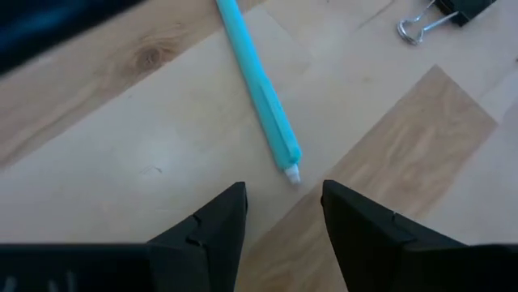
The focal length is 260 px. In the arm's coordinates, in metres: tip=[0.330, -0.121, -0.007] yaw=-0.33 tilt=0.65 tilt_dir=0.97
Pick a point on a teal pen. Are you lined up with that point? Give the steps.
Teal pen: pixel (259, 89)
Where the gripper would land if lowered straight down: (282, 194)
Error right in the image ≈ -0.010 m
Error up in the image ≈ 0.046 m
Image right, in the arm's axes = (cos(yaw), sin(yaw)) = (cos(-0.33), sin(-0.33)) = (0.946, -0.324)
Image up, in the arm's axes = (-sin(yaw), cos(yaw)) = (0.324, 0.946)
Move = error right * image right + error up * image up = -0.010 * (0.946, -0.324) + 0.046 * (0.324, 0.946) = (0.005, 0.047) m
Target = tip + move = (0.330, -0.121) + (0.005, 0.047) = (0.335, -0.074) m
Length of the move = sqrt(0.005^2 + 0.047^2) = 0.047 m
Lined up (within 0.02 m)? 0.047 >= 0.02, so no
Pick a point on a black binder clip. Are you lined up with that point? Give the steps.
Black binder clip: pixel (441, 15)
Where the gripper would land if lowered straight down: (282, 194)
Error right in the image ≈ 0.099 m
Error up in the image ≈ 0.106 m
Image right, in the arm's axes = (cos(yaw), sin(yaw)) = (cos(-0.33), sin(-0.33)) = (0.946, -0.324)
Image up, in the arm's axes = (-sin(yaw), cos(yaw)) = (0.324, 0.946)
Move = error right * image right + error up * image up = 0.099 * (0.946, -0.324) + 0.106 * (0.324, 0.946) = (0.128, 0.068) m
Target = tip + move = (0.330, -0.121) + (0.128, 0.068) = (0.458, -0.053) m
Length of the move = sqrt(0.128^2 + 0.068^2) = 0.145 m
Lined up (within 0.02 m)? 0.145 >= 0.02, so no
